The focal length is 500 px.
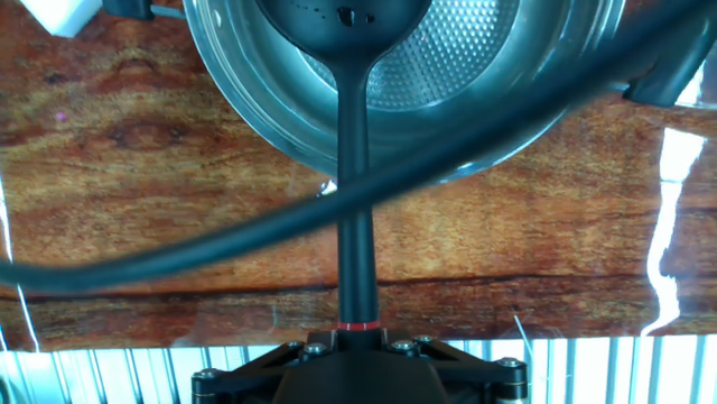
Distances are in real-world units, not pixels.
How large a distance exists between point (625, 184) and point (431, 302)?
20.2 centimetres

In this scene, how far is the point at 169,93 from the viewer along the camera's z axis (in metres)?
0.446

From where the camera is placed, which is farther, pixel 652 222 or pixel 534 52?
pixel 652 222

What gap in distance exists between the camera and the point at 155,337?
51.4cm

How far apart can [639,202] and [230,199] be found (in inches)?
14.47

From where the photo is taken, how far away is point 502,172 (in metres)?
0.448

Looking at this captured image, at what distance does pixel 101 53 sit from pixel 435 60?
28.8 centimetres

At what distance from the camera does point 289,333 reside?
0.505 metres

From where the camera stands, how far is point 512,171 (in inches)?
17.61

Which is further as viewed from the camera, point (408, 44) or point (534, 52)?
point (408, 44)

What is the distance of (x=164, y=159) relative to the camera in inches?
18.23

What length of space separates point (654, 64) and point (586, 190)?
15.2 cm

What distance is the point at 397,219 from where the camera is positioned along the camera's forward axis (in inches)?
18.34

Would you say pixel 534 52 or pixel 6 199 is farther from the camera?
pixel 6 199

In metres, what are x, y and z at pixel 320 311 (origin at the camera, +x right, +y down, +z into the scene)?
(-0.041, 0.100, 0.496)

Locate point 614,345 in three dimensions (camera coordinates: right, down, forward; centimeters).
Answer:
(24.2, 13.0, 48.9)

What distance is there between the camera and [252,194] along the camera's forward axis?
1.533 feet
